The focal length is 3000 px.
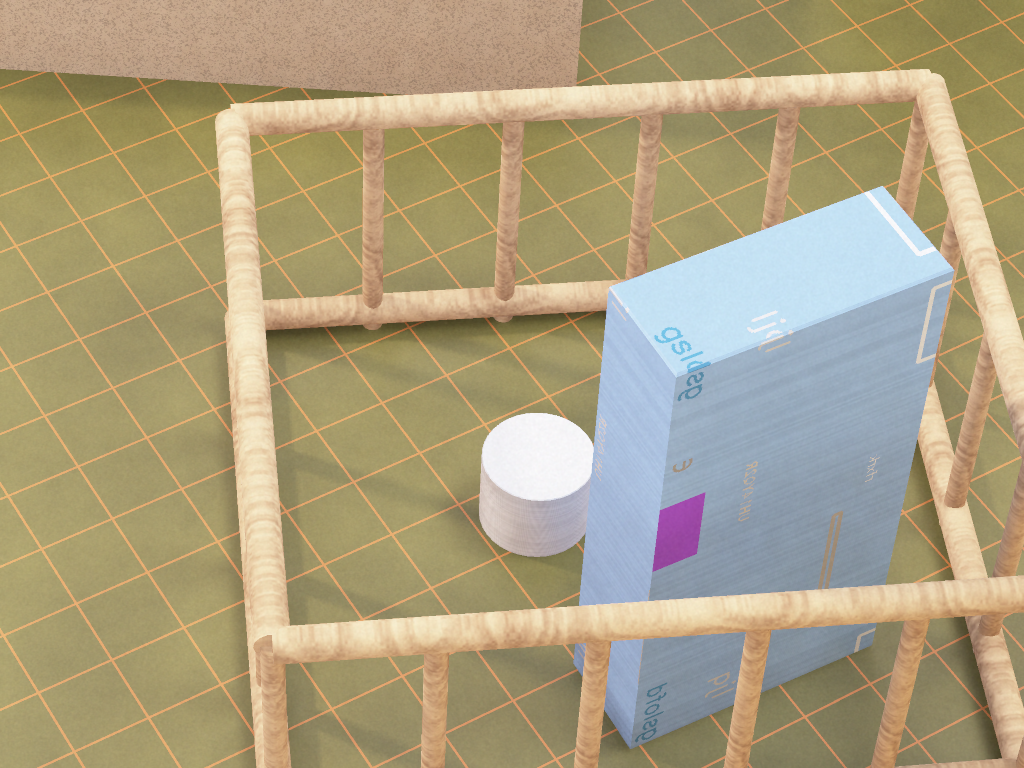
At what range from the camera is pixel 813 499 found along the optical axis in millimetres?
929

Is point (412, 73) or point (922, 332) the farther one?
point (412, 73)

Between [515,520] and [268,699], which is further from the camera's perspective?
[515,520]

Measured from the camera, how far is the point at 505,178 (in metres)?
1.051

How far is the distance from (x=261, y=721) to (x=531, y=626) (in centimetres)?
13.3

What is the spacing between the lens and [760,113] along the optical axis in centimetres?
118.6

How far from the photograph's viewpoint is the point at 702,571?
36.47 inches

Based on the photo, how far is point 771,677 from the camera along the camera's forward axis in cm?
99.7

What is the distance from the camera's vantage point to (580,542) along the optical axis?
3.414 ft

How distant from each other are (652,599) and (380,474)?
165 millimetres

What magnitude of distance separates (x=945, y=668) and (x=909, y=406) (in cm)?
13.2

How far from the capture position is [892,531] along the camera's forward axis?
3.173 ft

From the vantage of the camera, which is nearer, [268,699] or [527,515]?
[268,699]

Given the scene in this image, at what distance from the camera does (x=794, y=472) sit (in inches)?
35.89

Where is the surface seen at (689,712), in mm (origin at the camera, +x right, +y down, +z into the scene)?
(58, 108, 986)

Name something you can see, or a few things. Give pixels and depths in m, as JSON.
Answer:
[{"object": "cylinder", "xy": [535, 484], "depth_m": 1.016}]

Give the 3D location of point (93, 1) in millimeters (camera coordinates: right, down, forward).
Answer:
(-161, -148, 1156)

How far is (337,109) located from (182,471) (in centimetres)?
14.1
